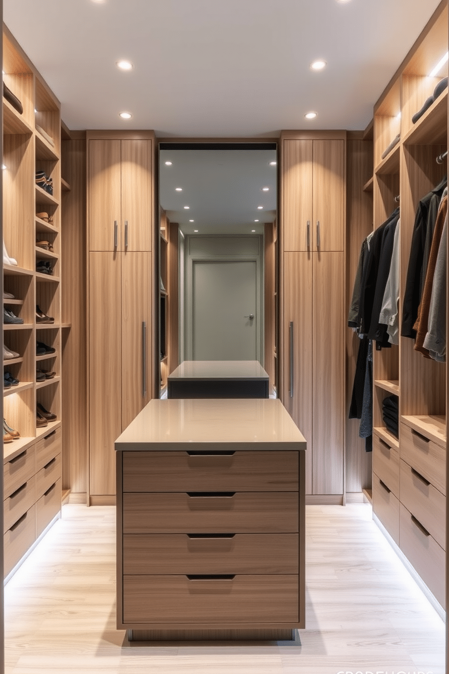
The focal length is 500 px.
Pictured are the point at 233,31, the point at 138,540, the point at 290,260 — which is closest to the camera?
the point at 138,540

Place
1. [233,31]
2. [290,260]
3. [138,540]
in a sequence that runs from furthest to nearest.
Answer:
[290,260] → [233,31] → [138,540]

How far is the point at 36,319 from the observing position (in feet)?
9.79

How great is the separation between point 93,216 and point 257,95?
1.43 m

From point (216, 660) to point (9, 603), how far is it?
106 cm

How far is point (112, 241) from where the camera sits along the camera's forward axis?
3637 mm

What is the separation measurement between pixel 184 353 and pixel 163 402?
1.22 meters

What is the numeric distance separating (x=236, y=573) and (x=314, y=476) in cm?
193

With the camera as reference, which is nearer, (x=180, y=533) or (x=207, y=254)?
(x=180, y=533)

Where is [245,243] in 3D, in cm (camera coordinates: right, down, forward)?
(16, -70, 376)

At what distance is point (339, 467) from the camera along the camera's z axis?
365 centimetres

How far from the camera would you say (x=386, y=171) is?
3217mm

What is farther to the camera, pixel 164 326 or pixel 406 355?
pixel 164 326

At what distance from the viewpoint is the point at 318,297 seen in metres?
3.66

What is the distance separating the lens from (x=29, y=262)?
2807 millimetres

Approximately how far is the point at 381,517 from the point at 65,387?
2376mm

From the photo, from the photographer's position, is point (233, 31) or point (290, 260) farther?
point (290, 260)

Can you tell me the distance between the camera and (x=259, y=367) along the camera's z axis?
3566 mm

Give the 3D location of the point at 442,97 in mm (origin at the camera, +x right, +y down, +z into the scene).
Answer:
(926, -1016, 2114)

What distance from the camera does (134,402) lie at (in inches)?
143

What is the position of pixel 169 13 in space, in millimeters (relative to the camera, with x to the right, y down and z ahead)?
(-251, -1473, 2280)

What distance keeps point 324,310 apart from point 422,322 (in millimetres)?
1460

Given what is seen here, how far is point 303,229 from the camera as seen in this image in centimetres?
364
